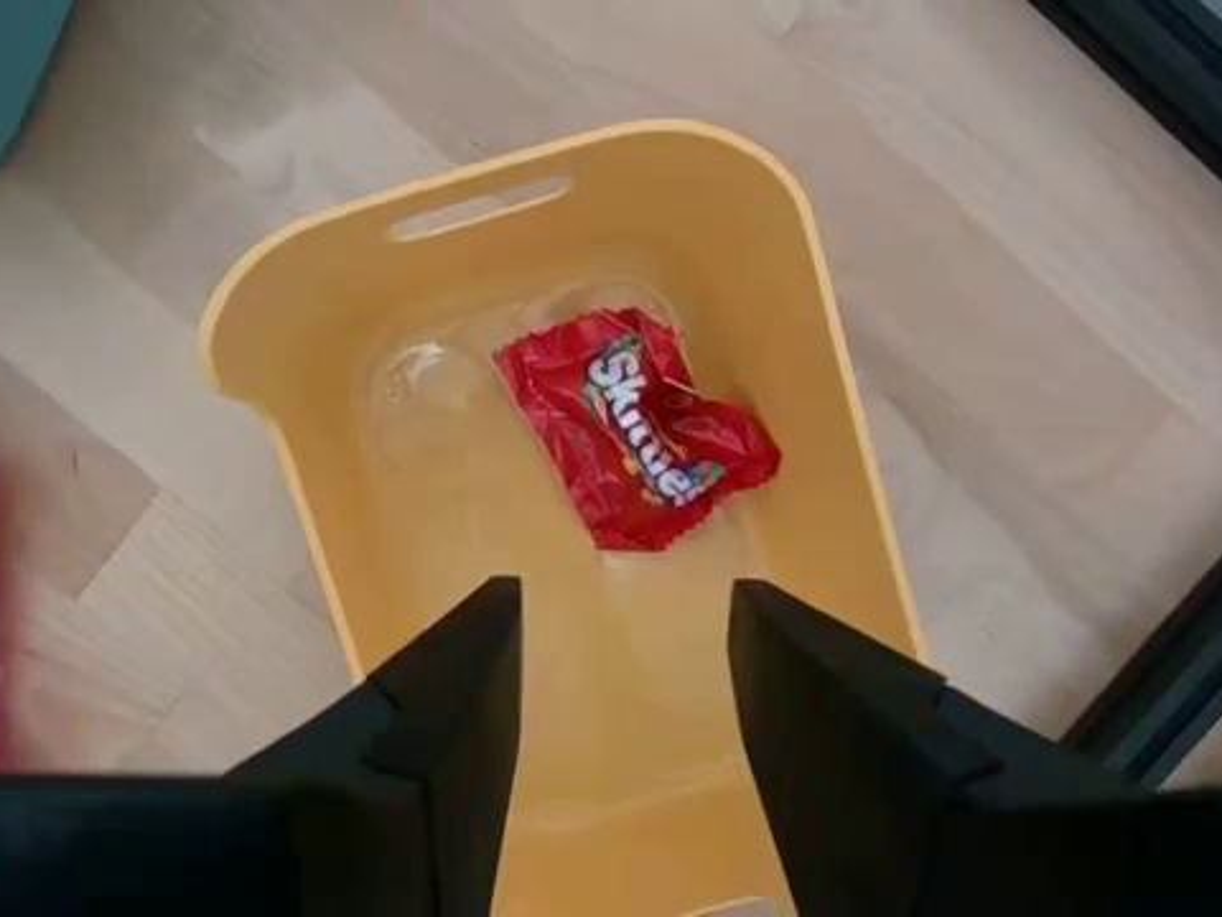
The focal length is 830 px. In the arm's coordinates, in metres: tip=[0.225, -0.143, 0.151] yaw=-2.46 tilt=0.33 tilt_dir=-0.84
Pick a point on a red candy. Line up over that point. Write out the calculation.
Red candy: pixel (660, 449)
Spot straight below the gripper: (597, 510)
Gap right in the picture ~ 0.018 m
Gap up in the picture ~ 0.019 m
Picture right, in the arm's axes = (cos(yaw), sin(yaw)) = (cos(-2.46), sin(-2.46)) = (-0.777, -0.630)
Picture up, in the arm's axes = (-sin(yaw), cos(yaw)) = (0.630, -0.777)
Move = gap right * picture right + gap up * picture up = 0.018 * (-0.777, -0.630) + 0.019 * (0.630, -0.777) = (-0.002, -0.026) m
Target = tip + move = (0.225, -0.143) + (-0.002, -0.026) = (0.223, -0.169) m
Length of the move = sqrt((-0.002)**2 + (-0.026)**2) = 0.026 m
Already lined up (within 0.02 m)? 0.026 >= 0.02, so no
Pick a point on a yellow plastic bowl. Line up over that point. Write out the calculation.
Yellow plastic bowl: pixel (670, 215)
Spot straight below the gripper: (597, 510)
Gap right in the picture ~ 0.018 m
Gap up in the picture ~ 0.082 m
Picture right, in the arm's axes = (cos(yaw), sin(yaw)) = (cos(-2.46), sin(-2.46)) = (-0.777, -0.630)
Picture up, in the arm's axes = (-sin(yaw), cos(yaw)) = (0.630, -0.777)
Move = gap right * picture right + gap up * picture up = 0.018 * (-0.777, -0.630) + 0.082 * (0.630, -0.777) = (0.038, -0.075) m
Target = tip + move = (0.225, -0.143) + (0.038, -0.075) = (0.263, -0.218) m
Length of the move = sqrt(0.038**2 + (-0.075)**2) = 0.084 m
Already lined up (within 0.02 m)? 0.084 >= 0.02, so no
